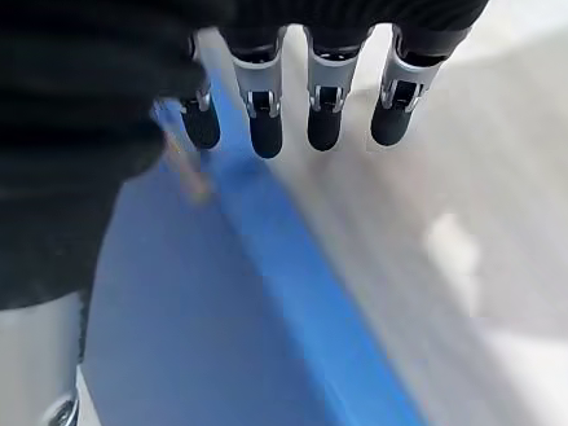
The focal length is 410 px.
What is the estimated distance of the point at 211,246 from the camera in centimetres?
16.3

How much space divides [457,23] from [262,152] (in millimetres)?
86

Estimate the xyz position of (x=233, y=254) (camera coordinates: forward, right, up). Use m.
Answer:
(0.157, -0.020, -0.016)

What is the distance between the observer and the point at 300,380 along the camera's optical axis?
145mm

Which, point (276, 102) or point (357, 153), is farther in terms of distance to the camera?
point (357, 153)

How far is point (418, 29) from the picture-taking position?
100 millimetres

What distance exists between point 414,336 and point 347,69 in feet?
0.354

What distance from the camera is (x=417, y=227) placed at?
176 millimetres

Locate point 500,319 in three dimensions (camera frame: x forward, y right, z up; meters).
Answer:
(0.165, 0.083, -0.041)

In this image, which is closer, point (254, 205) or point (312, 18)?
point (312, 18)

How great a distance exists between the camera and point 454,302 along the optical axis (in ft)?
0.562

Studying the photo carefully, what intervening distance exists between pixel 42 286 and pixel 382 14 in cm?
8.3

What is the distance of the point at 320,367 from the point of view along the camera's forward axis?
14.2 centimetres

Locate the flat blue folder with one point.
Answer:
(237, 369)

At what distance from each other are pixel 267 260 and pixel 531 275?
98 millimetres

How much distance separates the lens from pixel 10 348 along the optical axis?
0.203 ft

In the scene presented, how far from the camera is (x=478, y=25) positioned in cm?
16.6

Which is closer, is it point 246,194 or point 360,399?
point 360,399
